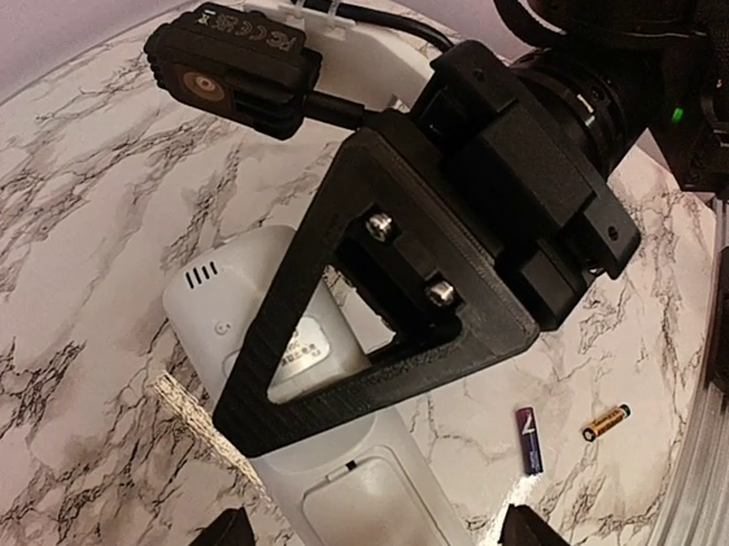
Which way should the dark blue battery at x=527, y=426 slide to get farther from the centre of the photo, left or right?

Right.

Would you disagree or agree with calling it a mistake to say the dark blue battery at x=527, y=426 is right of the gripper from the camera's view?

Disagree.

If the image were rotated by two quarter turns, would the gold battery at x=616, y=415 sit on the left or right?

Left.

